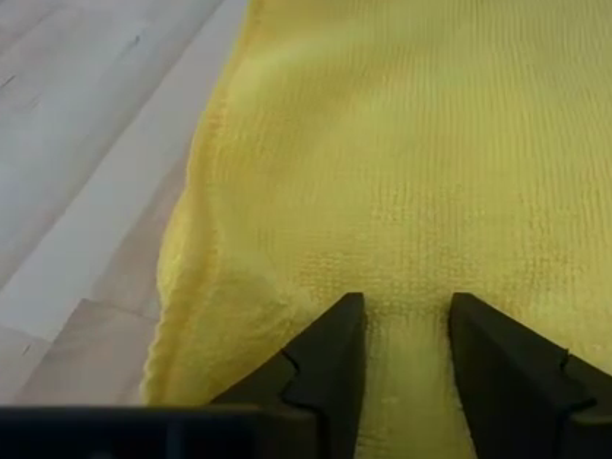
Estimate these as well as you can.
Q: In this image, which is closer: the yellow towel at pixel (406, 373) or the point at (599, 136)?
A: yellow towel at pixel (406, 373)
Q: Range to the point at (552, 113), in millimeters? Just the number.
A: 133
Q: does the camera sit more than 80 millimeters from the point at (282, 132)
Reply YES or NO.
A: YES.
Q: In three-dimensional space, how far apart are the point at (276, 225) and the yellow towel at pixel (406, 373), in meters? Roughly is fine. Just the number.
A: 0.05
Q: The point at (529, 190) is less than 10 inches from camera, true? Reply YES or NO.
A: YES.
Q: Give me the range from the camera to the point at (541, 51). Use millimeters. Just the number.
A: 147
